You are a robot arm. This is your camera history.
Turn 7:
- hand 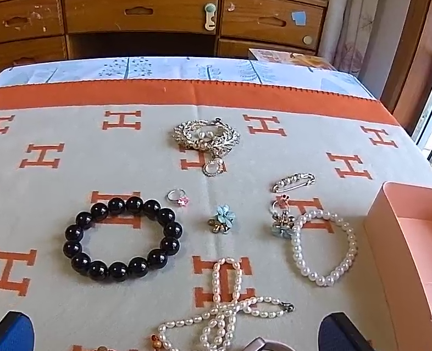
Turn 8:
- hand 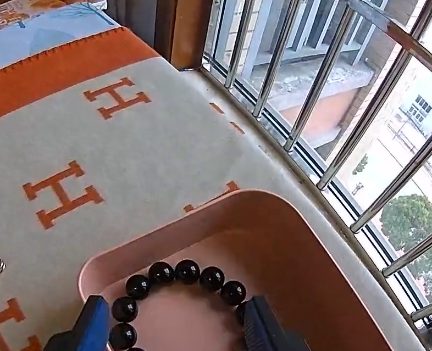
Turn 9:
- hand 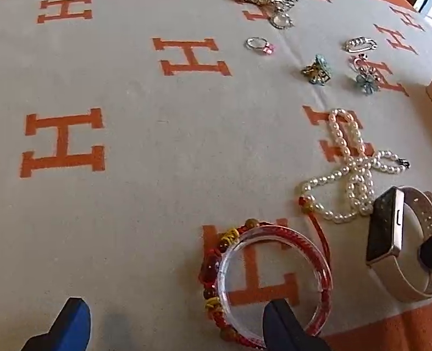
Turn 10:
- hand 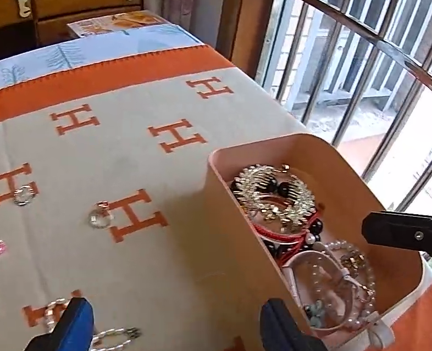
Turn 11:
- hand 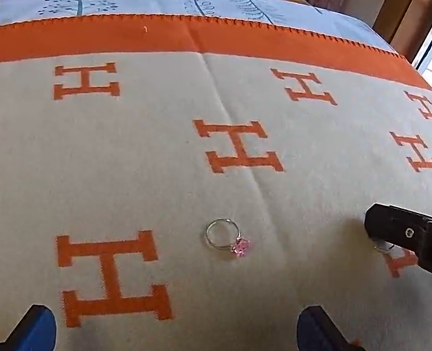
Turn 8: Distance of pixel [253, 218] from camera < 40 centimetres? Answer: yes
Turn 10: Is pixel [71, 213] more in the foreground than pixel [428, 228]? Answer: no
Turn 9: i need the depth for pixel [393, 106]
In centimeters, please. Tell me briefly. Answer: Estimated at 25.1 centimetres.
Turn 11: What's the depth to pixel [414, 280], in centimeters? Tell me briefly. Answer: Close to 17.3 centimetres.
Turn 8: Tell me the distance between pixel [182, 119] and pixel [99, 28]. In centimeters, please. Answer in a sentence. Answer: They're about 18.7 centimetres apart.
